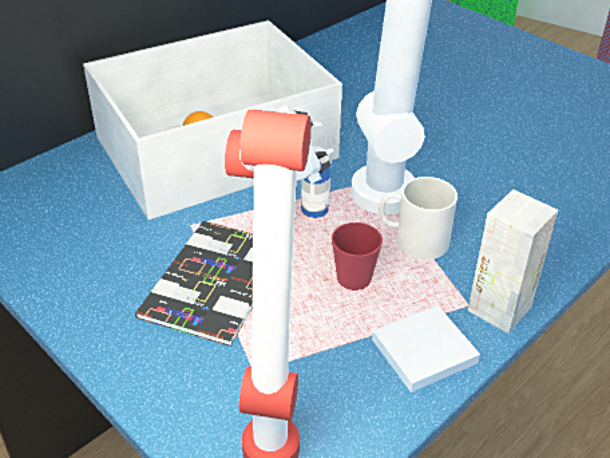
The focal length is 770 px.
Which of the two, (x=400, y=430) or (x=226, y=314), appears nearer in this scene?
(x=400, y=430)

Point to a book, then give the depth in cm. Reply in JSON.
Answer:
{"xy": [206, 285], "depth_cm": 124.4}

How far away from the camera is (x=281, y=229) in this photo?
31.90 inches

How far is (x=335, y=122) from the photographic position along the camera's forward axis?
1475 mm

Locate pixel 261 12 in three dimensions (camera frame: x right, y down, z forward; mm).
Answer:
(-101, -504, 1778)

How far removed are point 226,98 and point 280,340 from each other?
0.905m

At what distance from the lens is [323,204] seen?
4.516 ft

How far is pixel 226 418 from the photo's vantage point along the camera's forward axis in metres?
1.072

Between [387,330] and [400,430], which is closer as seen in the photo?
[400,430]

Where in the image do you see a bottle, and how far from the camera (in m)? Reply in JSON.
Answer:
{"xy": [316, 193], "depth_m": 1.355}

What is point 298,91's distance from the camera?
5.203 feet

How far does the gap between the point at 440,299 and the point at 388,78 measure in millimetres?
367

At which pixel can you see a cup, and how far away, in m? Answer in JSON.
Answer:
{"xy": [356, 243], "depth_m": 1.270}

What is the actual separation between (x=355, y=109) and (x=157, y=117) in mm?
426

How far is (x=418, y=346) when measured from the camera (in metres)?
1.141

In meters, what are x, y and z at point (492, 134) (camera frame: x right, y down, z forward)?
(0.394, -0.198, 1.607)

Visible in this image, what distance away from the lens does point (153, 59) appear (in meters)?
1.533

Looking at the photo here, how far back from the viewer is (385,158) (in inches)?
52.06

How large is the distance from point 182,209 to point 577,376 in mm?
1431

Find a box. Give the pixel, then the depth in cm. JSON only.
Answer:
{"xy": [424, 348], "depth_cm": 113.7}
